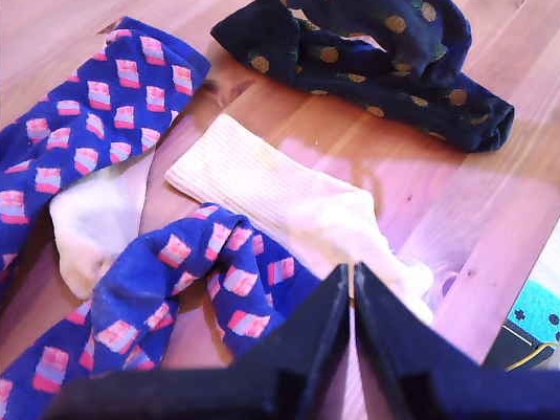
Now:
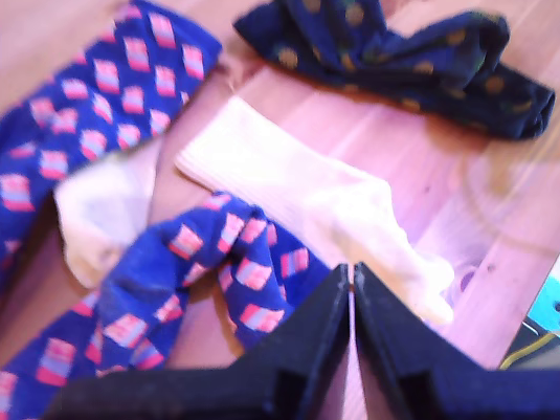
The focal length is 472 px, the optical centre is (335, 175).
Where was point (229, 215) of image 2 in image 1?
[216, 224]
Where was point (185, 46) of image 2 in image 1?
[175, 66]
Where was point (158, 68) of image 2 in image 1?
[149, 87]
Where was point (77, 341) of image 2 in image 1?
[72, 349]
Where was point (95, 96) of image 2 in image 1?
[88, 115]
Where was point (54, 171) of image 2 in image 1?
[49, 186]
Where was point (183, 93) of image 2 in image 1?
[173, 111]
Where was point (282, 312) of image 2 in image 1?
[268, 318]
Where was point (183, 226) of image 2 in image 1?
[172, 236]
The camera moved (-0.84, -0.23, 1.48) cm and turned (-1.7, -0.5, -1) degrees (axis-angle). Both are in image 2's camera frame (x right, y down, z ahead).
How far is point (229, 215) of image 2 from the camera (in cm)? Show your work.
Same point in image 1: (216, 224)
Lens distortion: small
With the camera's turn undone = (216, 224) rotated by (1.7, 0.5, 1) degrees = (220, 208)
Shift in x = 220 - 229 = -9 px, too small to triangulate
Depth ~ 26.5 cm
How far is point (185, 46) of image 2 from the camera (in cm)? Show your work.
Same point in image 1: (175, 66)
Lens distortion: small
With the camera's turn undone = (175, 66) rotated by (1.7, 0.5, 1) degrees = (180, 49)
Shift in x = 180 - 185 = -5 px, too small to triangulate
Depth ~ 35.7 cm
